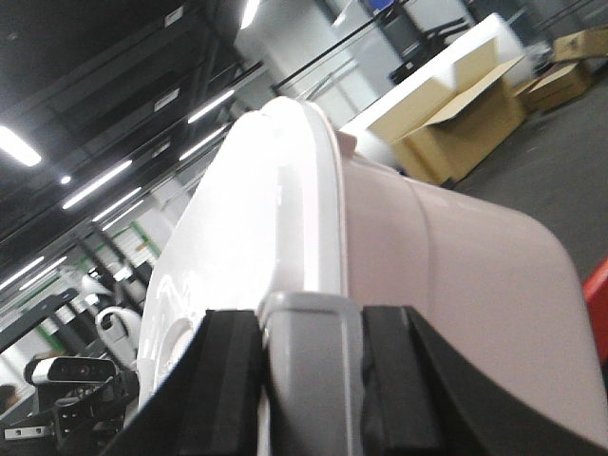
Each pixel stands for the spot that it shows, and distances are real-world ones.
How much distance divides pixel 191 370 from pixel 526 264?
15.7cm

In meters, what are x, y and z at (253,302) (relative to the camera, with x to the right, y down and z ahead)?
(-0.017, 0.030, 0.154)

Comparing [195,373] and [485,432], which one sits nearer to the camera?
[485,432]

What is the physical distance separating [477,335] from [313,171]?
0.286 feet

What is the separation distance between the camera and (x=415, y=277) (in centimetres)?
16.5

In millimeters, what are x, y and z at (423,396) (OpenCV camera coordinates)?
(22, 35, 88)

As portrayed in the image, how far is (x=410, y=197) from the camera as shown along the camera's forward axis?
0.187 metres

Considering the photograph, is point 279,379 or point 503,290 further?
point 503,290

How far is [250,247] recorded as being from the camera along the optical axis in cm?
17.0

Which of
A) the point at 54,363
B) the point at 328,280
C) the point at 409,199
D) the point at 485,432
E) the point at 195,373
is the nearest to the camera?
the point at 485,432

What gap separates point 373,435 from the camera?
0.085 metres

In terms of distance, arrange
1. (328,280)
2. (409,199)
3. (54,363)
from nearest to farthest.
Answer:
(328,280), (409,199), (54,363)

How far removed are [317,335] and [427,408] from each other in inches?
1.16

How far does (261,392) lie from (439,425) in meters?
0.037

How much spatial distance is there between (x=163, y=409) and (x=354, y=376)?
4.2 cm

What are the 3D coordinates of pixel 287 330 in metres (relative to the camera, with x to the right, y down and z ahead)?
(-0.004, 0.027, 0.105)

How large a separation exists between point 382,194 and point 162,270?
0.168 m

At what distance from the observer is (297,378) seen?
101 millimetres

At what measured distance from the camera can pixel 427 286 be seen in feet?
0.555

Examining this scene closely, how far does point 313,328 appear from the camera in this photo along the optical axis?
0.108 m

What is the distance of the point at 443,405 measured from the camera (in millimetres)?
87

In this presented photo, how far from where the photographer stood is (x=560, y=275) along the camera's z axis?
0.210m

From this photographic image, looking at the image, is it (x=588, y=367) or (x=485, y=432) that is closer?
(x=485, y=432)
